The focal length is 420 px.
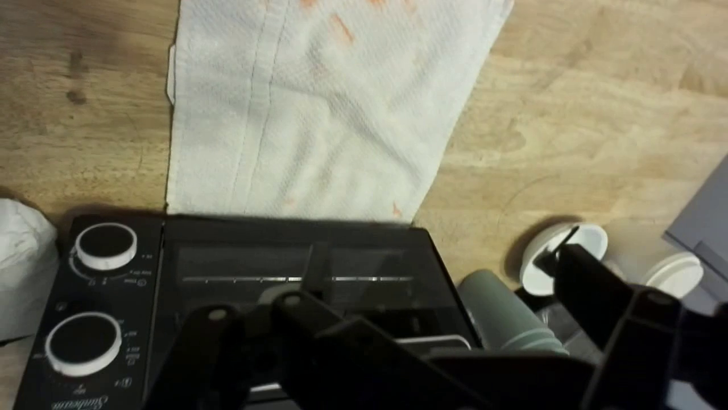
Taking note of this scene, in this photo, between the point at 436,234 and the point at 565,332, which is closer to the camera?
the point at 436,234

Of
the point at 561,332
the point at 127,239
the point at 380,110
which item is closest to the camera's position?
the point at 127,239

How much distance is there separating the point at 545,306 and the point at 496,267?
98 mm

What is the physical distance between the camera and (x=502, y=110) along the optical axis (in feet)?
1.497

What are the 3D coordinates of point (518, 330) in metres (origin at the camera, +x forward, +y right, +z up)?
(0.530, 0.194, -0.156)

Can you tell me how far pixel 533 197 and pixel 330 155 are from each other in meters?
0.290

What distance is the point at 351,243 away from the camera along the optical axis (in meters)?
0.455

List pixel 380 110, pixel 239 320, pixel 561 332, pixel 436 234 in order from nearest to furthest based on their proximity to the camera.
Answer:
pixel 239 320, pixel 380 110, pixel 436 234, pixel 561 332

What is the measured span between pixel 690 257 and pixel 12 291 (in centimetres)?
76.8

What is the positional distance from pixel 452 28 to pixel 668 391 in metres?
0.368

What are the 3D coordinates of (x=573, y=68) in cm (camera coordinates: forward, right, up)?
(44.5, 22.0, 14.8)

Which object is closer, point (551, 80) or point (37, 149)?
point (37, 149)

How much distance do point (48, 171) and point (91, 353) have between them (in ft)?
0.582

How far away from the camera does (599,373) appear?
7.8 cm

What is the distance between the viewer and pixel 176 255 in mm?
376

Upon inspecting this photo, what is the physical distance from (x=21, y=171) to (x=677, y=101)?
703 mm

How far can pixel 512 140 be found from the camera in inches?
19.15

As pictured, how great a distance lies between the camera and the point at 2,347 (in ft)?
1.268

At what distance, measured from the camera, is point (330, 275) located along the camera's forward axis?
0.416m

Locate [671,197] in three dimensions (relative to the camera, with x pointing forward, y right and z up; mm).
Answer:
(636, 466, 15)

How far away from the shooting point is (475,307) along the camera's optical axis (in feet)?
1.948

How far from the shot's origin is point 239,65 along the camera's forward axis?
13.89 inches

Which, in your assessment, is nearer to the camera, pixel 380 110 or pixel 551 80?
pixel 380 110
